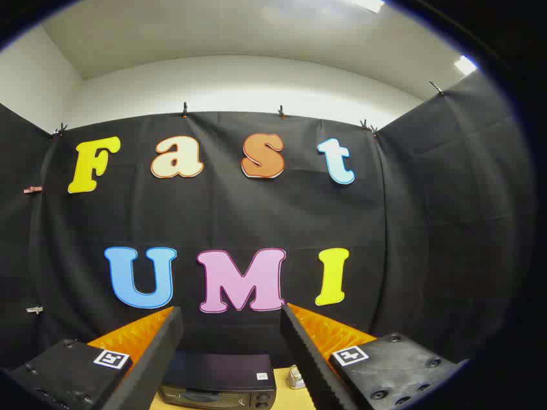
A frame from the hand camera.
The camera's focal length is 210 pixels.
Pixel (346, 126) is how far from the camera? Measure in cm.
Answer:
approx. 117.4 centimeters
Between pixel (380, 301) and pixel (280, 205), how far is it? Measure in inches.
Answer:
approx. 32.2 inches
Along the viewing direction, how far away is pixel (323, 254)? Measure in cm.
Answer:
approx. 88.4 centimeters
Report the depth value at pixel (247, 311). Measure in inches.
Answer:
approx. 29.0 inches
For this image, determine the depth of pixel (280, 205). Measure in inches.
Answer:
approx. 35.5 inches
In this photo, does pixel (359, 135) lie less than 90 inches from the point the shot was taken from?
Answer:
yes
